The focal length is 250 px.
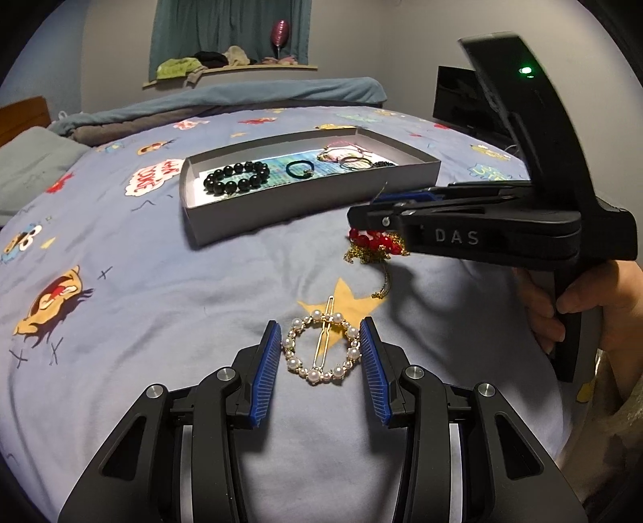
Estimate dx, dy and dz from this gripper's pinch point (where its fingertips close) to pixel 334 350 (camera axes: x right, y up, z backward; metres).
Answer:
(0.007, -0.008, 0.010)

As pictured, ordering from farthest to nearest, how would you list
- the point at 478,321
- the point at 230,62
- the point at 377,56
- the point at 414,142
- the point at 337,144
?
the point at 377,56, the point at 230,62, the point at 414,142, the point at 337,144, the point at 478,321

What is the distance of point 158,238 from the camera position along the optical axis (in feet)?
0.629

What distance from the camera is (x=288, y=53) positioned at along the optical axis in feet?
6.147

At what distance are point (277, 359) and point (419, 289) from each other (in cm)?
9.8

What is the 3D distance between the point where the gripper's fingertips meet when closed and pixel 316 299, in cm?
2.0

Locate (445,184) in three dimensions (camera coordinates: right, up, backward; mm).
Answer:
(168, 111, -294)

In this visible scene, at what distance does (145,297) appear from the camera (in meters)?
0.130

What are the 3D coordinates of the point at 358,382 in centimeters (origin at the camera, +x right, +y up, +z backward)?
(1.7, -5.5, -10.7)

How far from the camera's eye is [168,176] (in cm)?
30.4

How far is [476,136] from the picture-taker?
1221mm

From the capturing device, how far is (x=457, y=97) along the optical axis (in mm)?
1210

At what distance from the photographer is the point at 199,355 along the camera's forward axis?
0.108 metres

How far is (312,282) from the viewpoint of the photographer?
0.503 ft

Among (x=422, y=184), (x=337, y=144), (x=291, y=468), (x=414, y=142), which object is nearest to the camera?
(x=291, y=468)

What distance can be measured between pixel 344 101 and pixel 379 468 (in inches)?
53.89

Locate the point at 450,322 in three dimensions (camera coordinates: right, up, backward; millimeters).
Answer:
(77, -34, -131)

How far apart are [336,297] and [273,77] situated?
2.425 m

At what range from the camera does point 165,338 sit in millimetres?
110

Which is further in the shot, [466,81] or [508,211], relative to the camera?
[466,81]

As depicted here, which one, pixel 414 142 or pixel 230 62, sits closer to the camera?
pixel 414 142

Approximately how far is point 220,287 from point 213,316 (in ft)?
0.076

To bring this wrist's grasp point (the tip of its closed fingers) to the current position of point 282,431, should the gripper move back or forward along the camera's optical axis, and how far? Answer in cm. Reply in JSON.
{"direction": "back", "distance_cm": 4.4}

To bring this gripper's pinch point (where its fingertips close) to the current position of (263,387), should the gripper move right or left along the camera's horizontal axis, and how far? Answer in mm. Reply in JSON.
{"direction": "left", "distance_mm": 21}

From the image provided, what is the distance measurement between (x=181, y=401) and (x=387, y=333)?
0.344 ft

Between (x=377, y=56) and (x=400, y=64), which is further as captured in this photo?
(x=377, y=56)

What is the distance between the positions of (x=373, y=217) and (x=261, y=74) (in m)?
2.374
